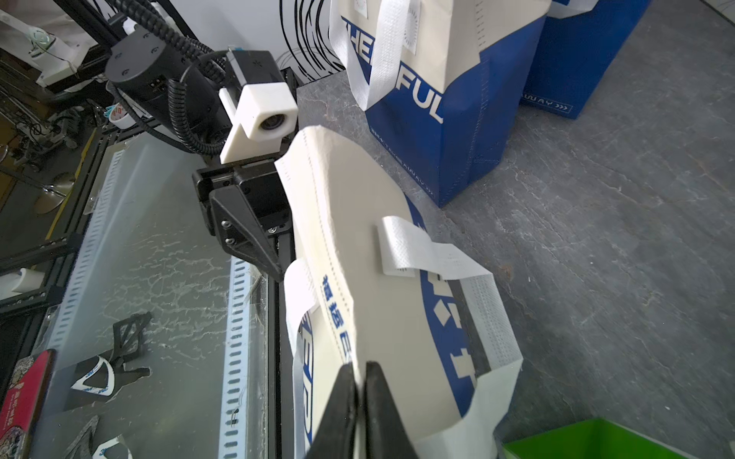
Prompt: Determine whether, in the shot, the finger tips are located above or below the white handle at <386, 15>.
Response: Below

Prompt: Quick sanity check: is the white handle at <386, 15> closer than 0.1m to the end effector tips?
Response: No

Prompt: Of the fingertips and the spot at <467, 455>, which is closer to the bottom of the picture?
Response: The spot at <467, 455>

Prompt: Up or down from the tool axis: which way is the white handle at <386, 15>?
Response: Up

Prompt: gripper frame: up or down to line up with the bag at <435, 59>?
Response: Up

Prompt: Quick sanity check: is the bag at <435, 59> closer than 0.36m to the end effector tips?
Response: Yes

